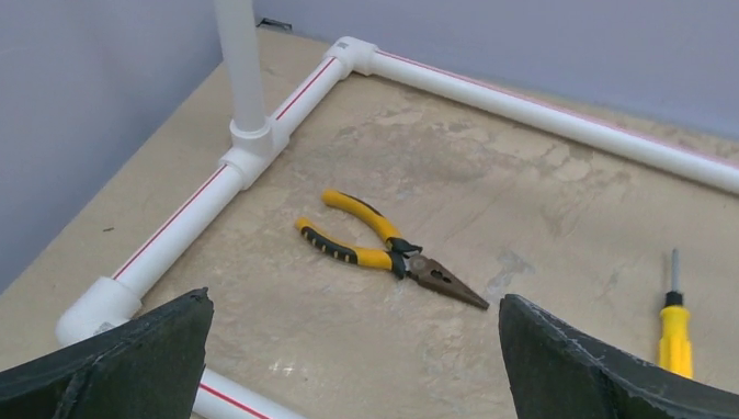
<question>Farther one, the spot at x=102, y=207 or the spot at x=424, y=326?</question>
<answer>the spot at x=102, y=207</answer>
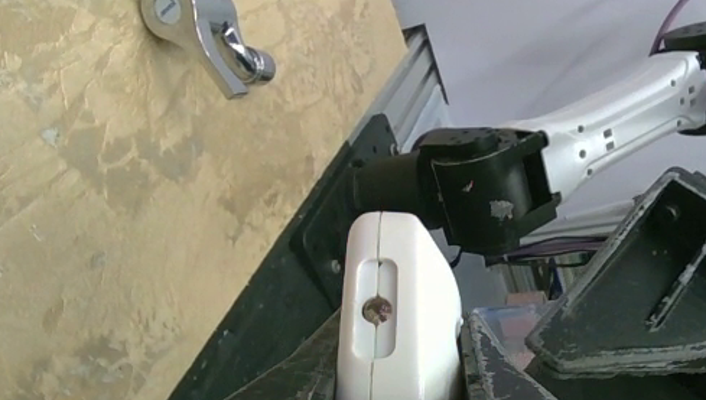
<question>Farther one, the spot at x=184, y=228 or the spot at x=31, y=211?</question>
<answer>the spot at x=184, y=228</answer>
